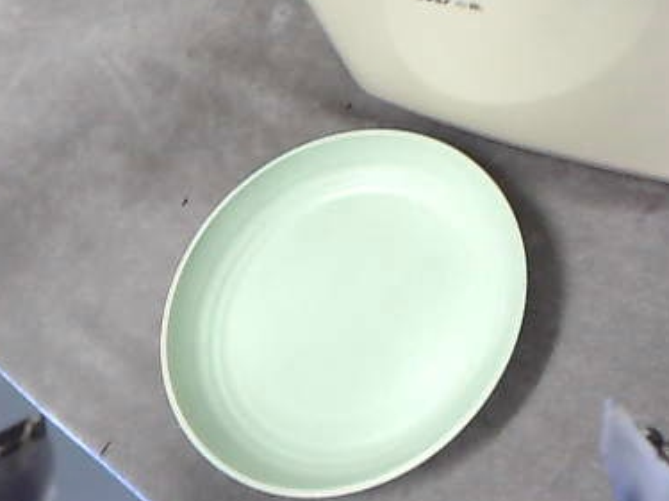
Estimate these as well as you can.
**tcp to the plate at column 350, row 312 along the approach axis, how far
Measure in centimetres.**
27.0

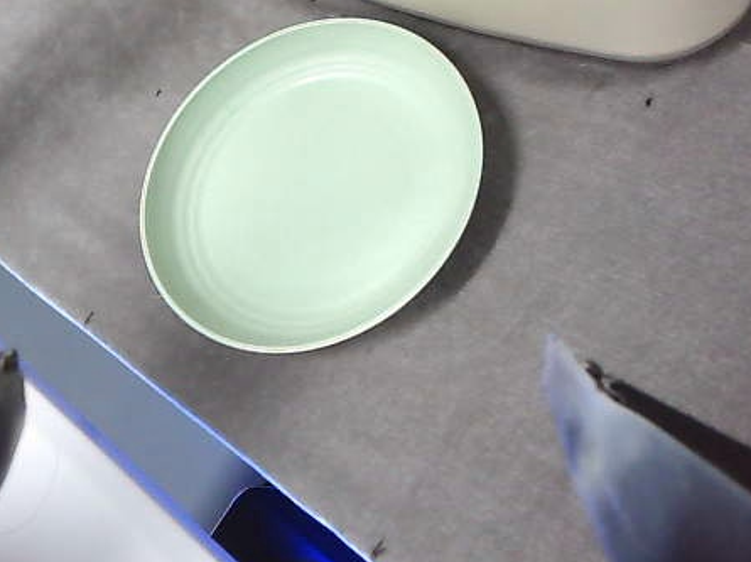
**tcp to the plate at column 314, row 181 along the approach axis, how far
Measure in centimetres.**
29.3

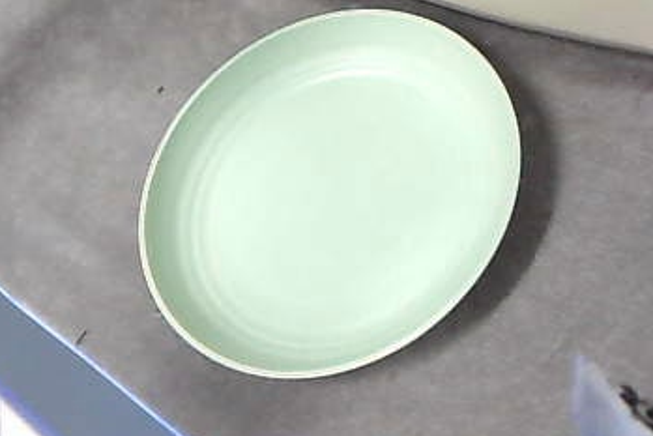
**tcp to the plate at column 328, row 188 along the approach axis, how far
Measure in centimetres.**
29.4

